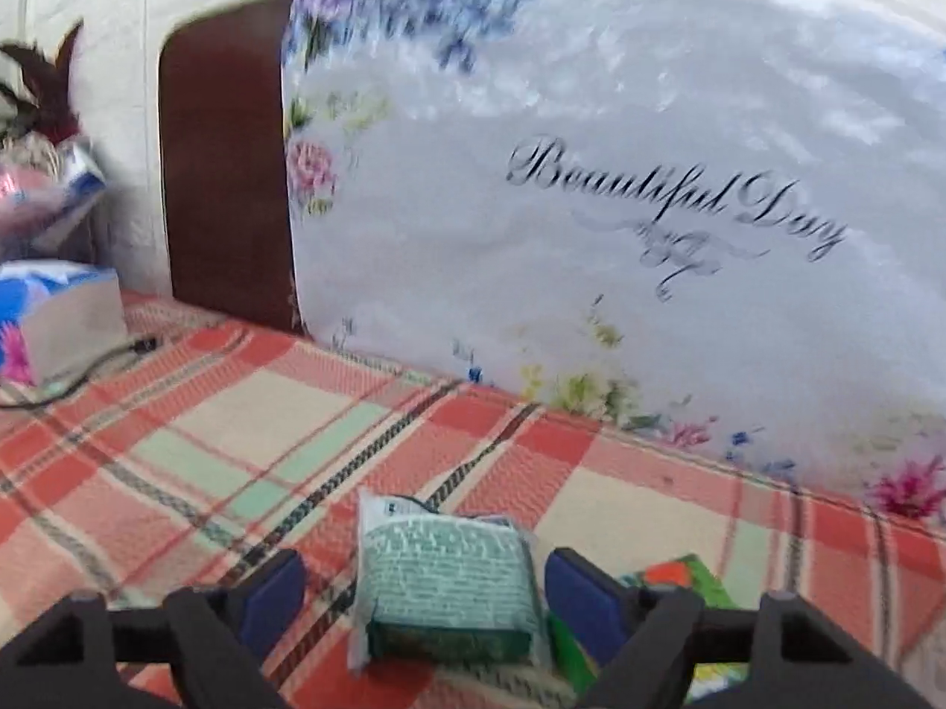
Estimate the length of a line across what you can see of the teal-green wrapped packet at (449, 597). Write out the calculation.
Actual span ≈ 4.8 cm
Opposite edges: (449, 514), (449, 665)
Span in the image = 665 − 514 = 151 px
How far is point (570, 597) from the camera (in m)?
0.12
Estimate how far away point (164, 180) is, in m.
0.40
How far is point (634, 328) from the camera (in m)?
0.27
